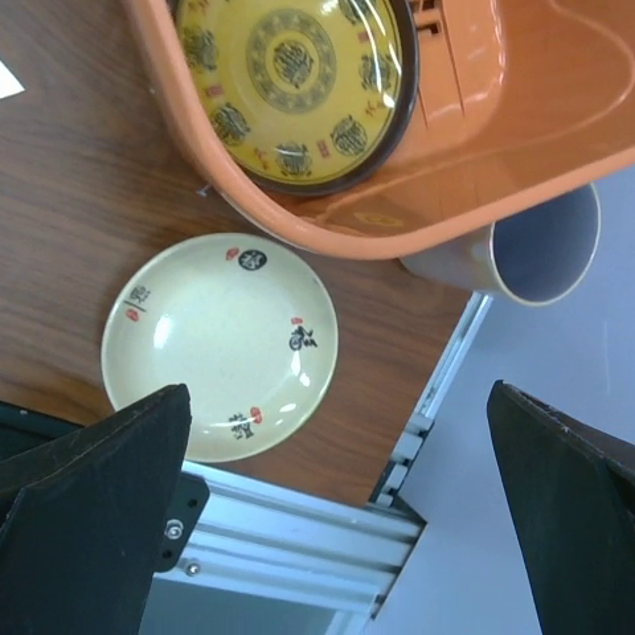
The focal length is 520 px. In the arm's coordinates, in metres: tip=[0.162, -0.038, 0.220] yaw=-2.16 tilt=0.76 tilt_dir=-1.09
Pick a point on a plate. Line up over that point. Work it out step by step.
Plate: pixel (228, 316)
Going straight down, the gripper lands at: (207, 286)
Gap right in the image ≈ 0.013 m
Gap up in the image ≈ -0.021 m
Image right, in the arm's axes = (cos(yaw), sin(yaw)) = (cos(-2.16), sin(-2.16)) = (-0.556, -0.831)
Image up, in the arm's axes = (-sin(yaw), cos(yaw)) = (0.831, -0.556)
Move = gap right * image right + gap up * image up = 0.013 * (-0.556, -0.831) + (-0.021) * (0.831, -0.556) = (-0.025, 0.001) m
Target = tip + move = (0.162, -0.038) + (-0.025, 0.001) = (0.137, -0.037) m
Length of the move = sqrt((-0.025)^2 + 0.001^2) = 0.025 m
Lined up before the move (within 0.02 m)? 0.025 >= 0.02, so no
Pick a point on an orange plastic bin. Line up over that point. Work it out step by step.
Orange plastic bin: pixel (548, 95)
Going straight down, the gripper lands at: (207, 286)
Gap right in the image ≈ 0.208 m
Gap up in the image ≈ 0.119 m
Image right, in the arm's axes = (cos(yaw), sin(yaw)) = (cos(-2.16), sin(-2.16)) = (-0.556, -0.831)
Image up, in the arm's axes = (-sin(yaw), cos(yaw)) = (0.831, -0.556)
Move = gap right * image right + gap up * image up = 0.208 * (-0.556, -0.831) + 0.119 * (0.831, -0.556) = (-0.017, -0.239) m
Target = tip + move = (0.162, -0.038) + (-0.017, -0.239) = (0.145, -0.277) m
Length of the move = sqrt((-0.017)^2 + (-0.239)^2) = 0.240 m
Lined up before the move (within 0.02 m)? 0.240 >= 0.02, so no
